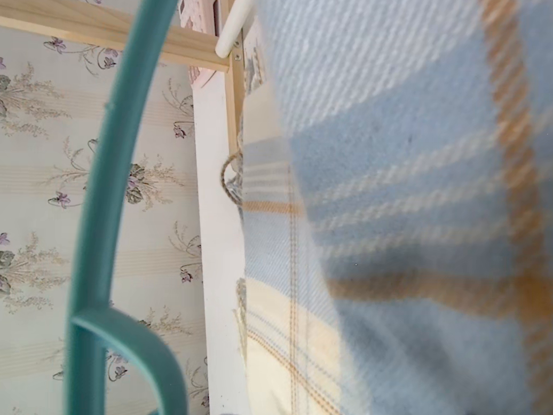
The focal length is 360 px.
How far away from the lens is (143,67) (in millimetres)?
83

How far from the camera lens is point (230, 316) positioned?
17.03 inches

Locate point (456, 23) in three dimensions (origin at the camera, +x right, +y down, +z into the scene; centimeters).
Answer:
(4.0, -3.8, 7.7)

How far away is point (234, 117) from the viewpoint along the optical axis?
13.99 inches

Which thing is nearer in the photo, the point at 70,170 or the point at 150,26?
the point at 150,26

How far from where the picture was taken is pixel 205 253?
21.86 inches

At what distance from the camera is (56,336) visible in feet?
1.82

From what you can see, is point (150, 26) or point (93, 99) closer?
point (150, 26)

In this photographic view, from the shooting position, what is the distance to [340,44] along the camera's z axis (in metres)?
0.10

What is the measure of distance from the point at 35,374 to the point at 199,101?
41.6cm

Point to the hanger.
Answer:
(106,180)

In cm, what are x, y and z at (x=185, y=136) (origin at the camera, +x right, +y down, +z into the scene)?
(-14.5, -10.8, 65.0)

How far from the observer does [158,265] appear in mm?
610

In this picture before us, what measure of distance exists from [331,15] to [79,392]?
107mm

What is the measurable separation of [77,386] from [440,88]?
10.5 cm

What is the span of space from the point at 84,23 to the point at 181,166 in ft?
1.06

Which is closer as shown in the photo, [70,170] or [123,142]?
[123,142]

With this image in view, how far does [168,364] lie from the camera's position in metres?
0.08
